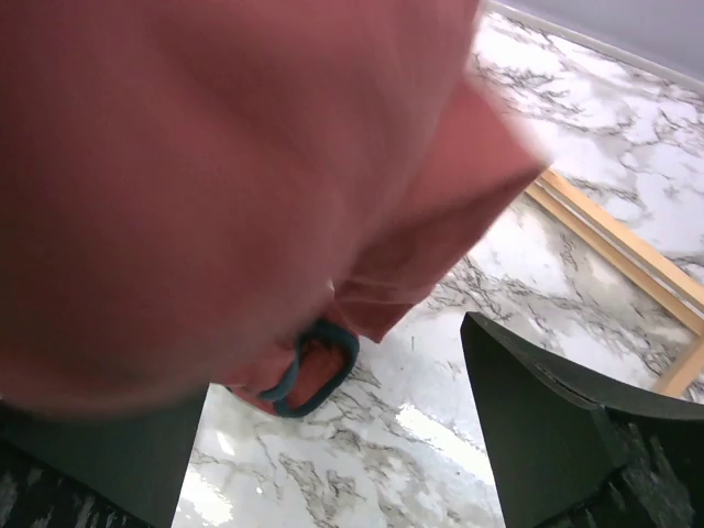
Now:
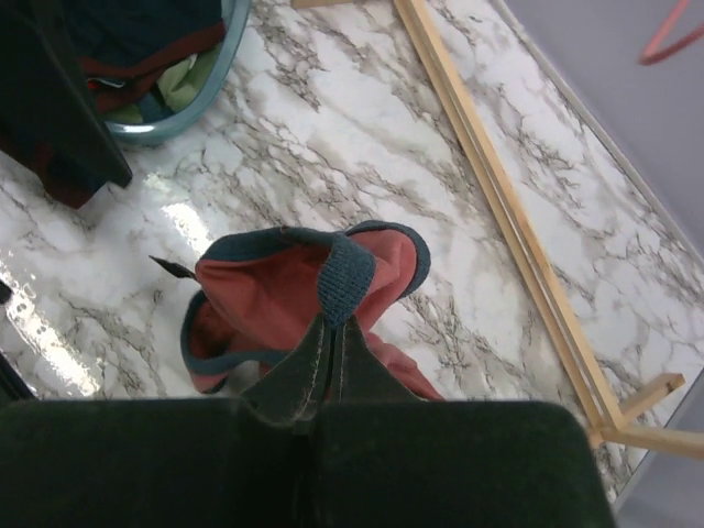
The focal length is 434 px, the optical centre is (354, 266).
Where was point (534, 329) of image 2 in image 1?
[575, 252]
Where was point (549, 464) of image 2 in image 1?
on the gripper
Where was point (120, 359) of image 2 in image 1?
hidden
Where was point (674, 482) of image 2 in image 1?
out of view
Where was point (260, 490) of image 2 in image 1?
on the gripper
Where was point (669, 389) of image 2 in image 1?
out of view
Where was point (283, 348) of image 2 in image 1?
moved
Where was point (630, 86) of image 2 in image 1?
out of view
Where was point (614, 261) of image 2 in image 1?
[645, 149]
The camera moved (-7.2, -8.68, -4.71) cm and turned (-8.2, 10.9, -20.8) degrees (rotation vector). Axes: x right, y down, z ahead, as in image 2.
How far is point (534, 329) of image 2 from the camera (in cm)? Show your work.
Match in image 1: (575, 252)
Lens distortion: small
Without the rotation = (575, 252) rotated by (8.2, -10.9, 20.8) degrees = (483, 254)
Parallax in y = 254 − 329 = -75 px
Pixels from centre = 254 − 266 = -12 px
Depth = (focal length × move down − pixels from centre × move ahead) ÷ parallax = (434 × (-8.68) − (-12) × (-4.71)) ÷ (-75) = (-3767.12 − 56.52) ÷ (-75) = -3823.64 ÷ (-75) = 51.0 cm
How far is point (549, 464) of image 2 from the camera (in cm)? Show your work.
Match in image 1: it moves with the camera, so can't triangulate
Depth ≈ 3.1 cm
